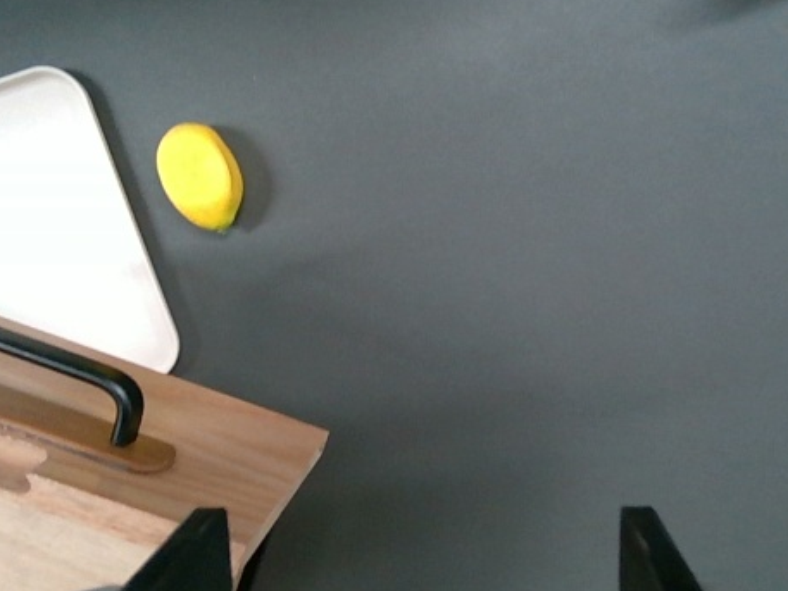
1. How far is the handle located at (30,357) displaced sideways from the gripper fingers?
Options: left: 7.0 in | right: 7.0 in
left: 7.0 in
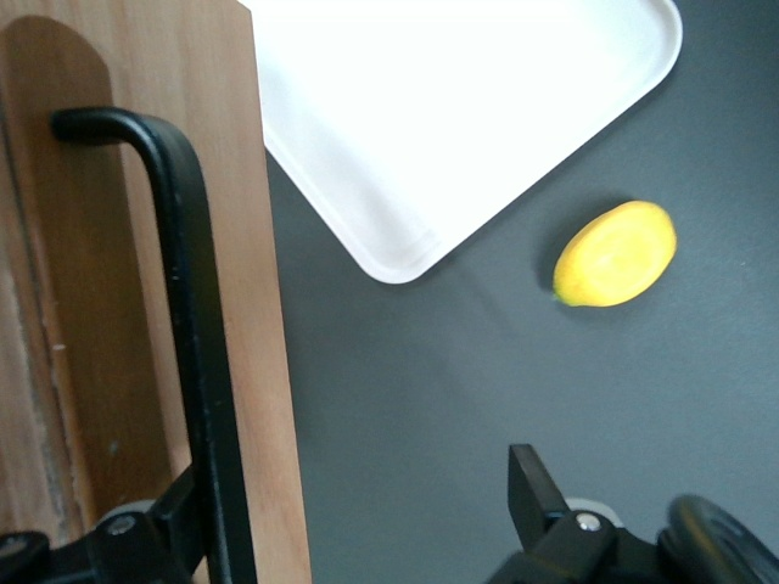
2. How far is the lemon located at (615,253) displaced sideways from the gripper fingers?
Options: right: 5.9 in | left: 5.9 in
right: 5.9 in
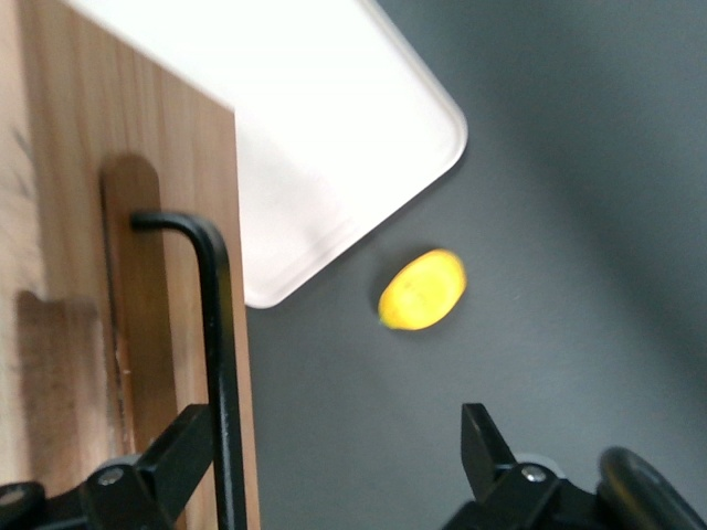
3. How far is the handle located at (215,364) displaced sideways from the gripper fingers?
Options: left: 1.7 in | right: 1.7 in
left: 1.7 in
